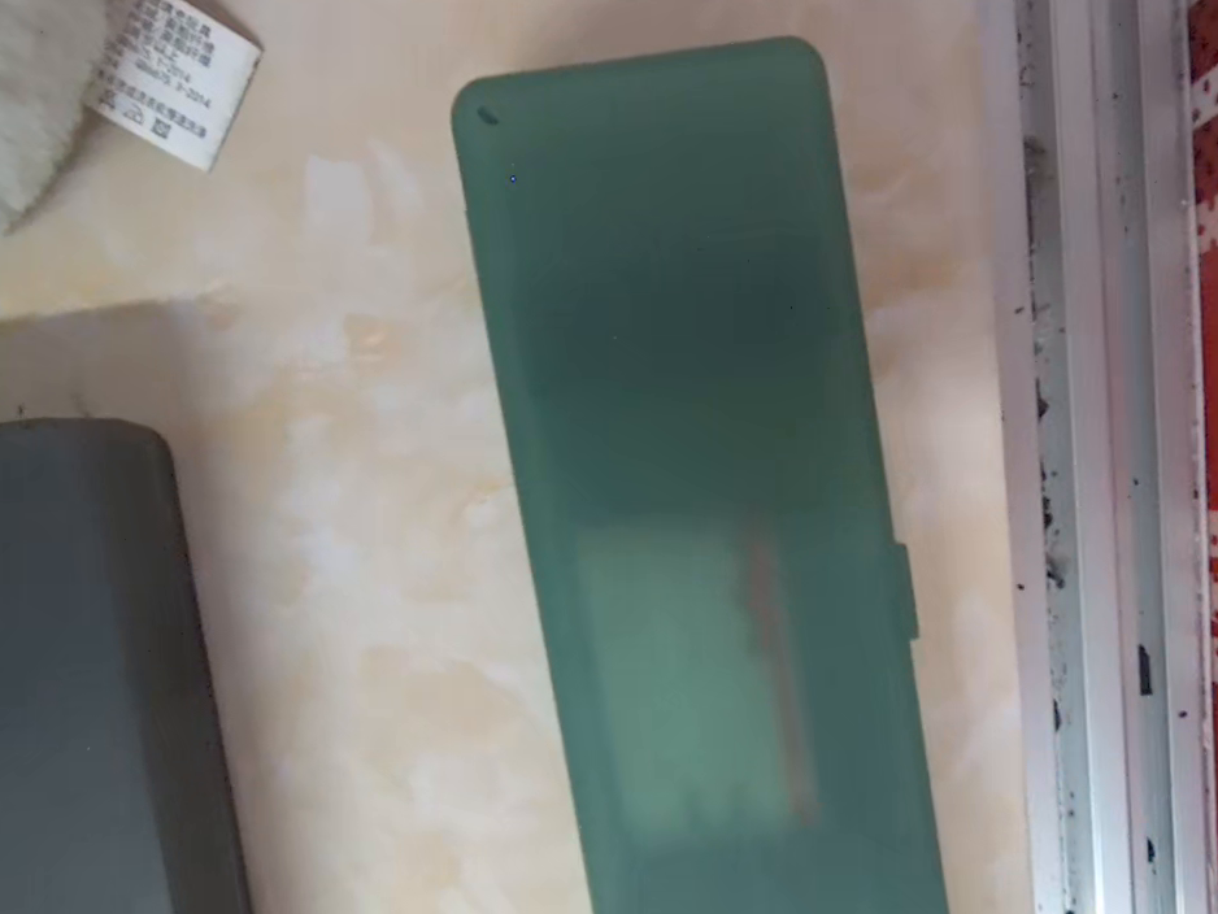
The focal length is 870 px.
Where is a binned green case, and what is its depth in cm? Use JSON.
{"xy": [651, 175], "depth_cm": 16.4}
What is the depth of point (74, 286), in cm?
17.7
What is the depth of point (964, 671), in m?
0.201
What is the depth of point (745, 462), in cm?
17.1
